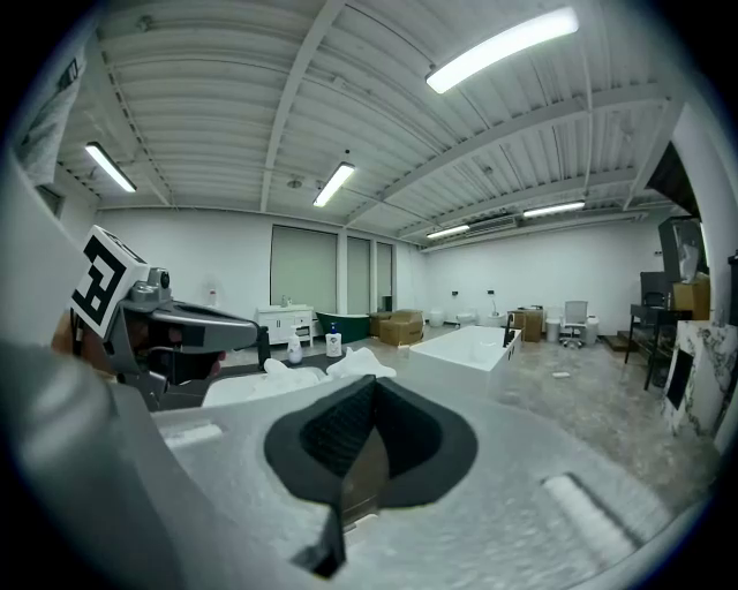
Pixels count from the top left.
- Quick one: depth of pixel (414, 129)? Use a full sentence.
- Pixel (414, 129) is at a depth of 1.54m.
- Camera-to-pixel (296, 355) range? Use a full sentence.
- The distance from the camera to pixel (296, 355) comes out to 0.73m.
- How far do you reckon pixel (447, 248) is from pixel (296, 355)? Use a full sentence.
- From pixel (447, 248) to pixel (296, 355) it is 5.65m.
- Is pixel (447, 248) in front of pixel (527, 373), as seen from the camera? (Y/N)
- N.
- Depth reading at pixel (341, 241)? Use a full sentence.
- Along the camera's viewing axis, pixel (341, 241) is 4.28m out.
